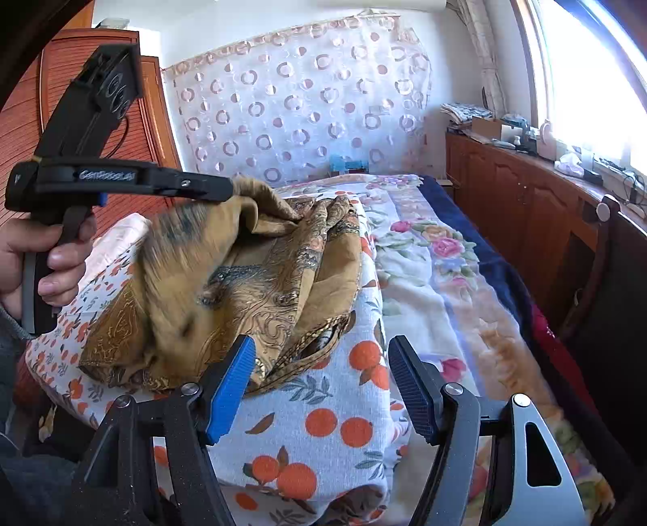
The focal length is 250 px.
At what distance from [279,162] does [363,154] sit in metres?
0.73

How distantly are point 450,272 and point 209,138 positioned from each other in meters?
2.26

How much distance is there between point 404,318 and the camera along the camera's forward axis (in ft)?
1.87

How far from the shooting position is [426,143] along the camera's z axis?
1795 mm

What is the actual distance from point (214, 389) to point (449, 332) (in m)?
0.55

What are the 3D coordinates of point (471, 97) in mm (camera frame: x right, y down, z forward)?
(1264, -1523, 1491)

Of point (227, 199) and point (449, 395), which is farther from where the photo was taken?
point (227, 199)

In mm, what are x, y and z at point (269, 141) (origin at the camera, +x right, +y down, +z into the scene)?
(-470, -1149, 1932)

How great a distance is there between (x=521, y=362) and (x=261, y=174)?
7.446 ft

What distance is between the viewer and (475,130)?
130.0 centimetres

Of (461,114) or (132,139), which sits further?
(461,114)

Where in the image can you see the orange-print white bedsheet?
(324,405)

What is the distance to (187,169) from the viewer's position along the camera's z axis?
6.900 ft

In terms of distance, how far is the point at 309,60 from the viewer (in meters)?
1.48

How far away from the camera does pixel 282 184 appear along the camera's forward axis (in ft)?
7.11

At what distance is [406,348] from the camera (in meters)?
0.10

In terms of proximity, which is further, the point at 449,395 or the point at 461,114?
the point at 461,114

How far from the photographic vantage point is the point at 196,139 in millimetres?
1915
